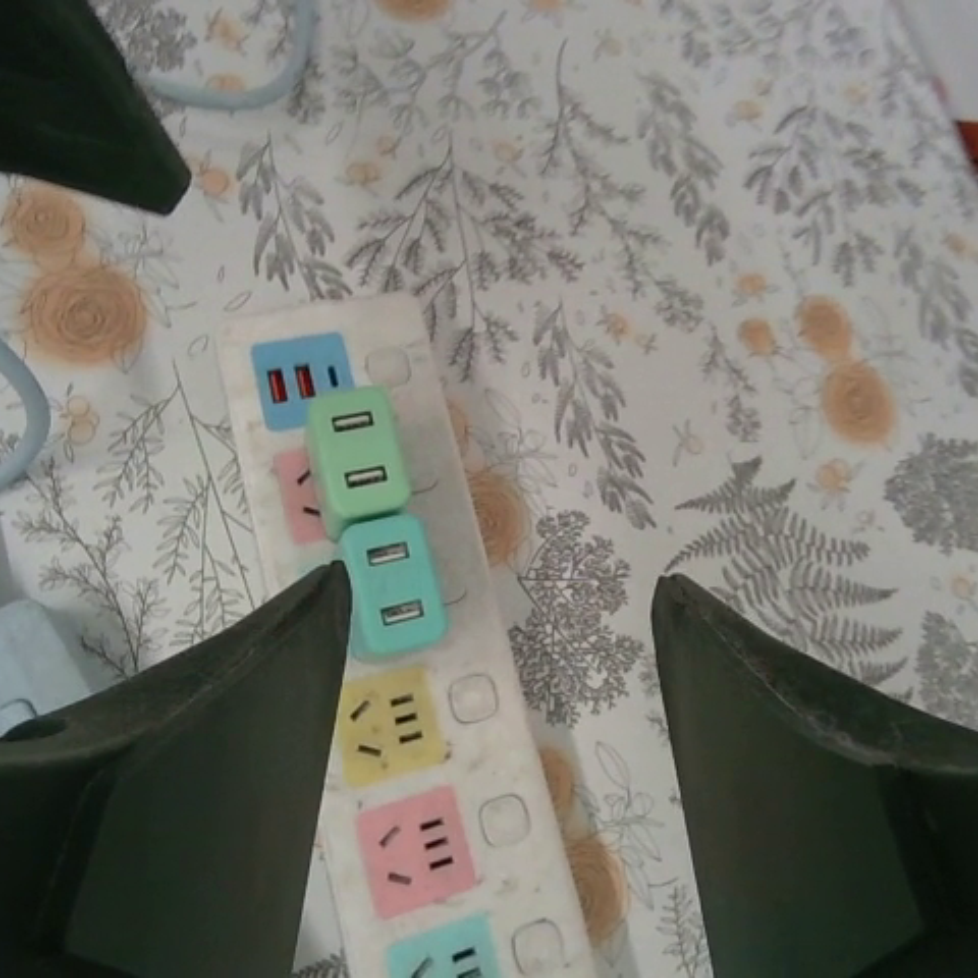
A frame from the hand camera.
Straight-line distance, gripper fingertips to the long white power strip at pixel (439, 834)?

About 154 mm.

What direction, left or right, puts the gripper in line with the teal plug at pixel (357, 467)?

Left.

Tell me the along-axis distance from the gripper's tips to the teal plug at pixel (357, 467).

About 79 mm.

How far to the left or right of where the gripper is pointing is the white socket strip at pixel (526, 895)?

8 mm to the right.

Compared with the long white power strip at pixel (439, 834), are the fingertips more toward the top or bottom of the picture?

Top.

